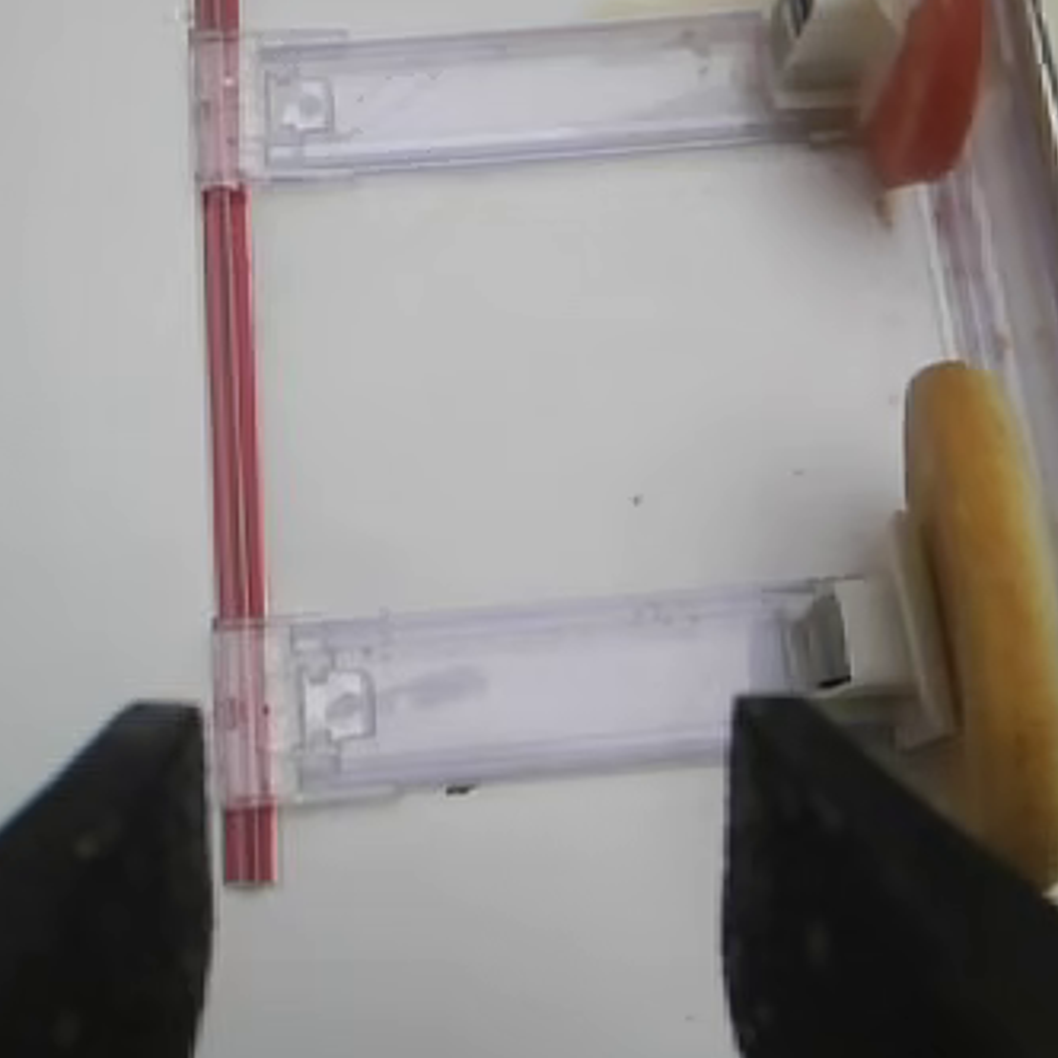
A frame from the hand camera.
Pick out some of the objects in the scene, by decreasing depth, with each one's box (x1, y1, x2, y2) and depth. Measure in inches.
- clear plastic rail: [194, 10, 844, 185]; 14.5 in
- clear plastic rail: [217, 580, 832, 806]; 12.9 in

